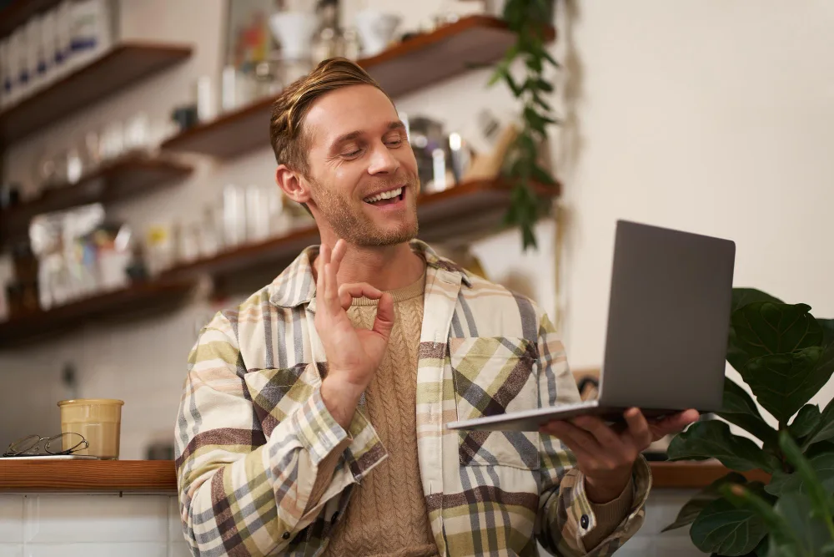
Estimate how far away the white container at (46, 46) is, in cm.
523.4
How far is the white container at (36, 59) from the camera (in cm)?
535.2
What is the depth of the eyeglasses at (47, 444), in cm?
190.4
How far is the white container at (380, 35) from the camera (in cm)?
339.8
